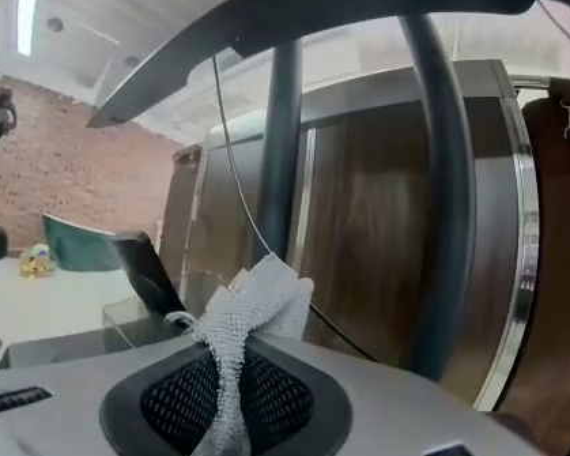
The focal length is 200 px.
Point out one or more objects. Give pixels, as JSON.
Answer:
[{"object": "grey-white knitted cloth", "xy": [242, 327]}]

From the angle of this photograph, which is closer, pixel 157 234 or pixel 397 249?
pixel 397 249

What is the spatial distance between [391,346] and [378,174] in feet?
0.92

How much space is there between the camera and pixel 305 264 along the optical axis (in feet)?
1.30

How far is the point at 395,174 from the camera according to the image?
0.34 meters

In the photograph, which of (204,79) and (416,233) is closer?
(416,233)

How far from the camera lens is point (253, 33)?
191mm

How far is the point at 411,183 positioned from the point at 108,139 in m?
4.00

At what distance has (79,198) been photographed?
2147 millimetres

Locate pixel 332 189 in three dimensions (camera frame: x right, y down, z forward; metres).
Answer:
(0.090, -0.070, 0.388)

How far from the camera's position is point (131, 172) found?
2.88 metres

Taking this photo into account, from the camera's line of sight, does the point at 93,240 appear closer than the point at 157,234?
Yes

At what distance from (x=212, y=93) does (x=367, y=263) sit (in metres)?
3.34

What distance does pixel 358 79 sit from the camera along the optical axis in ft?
1.25

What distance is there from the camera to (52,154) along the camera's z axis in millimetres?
1671

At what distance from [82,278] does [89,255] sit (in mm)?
359

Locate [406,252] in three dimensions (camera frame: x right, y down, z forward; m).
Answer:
(0.192, 0.038, 0.316)

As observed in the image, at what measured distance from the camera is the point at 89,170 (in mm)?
2228
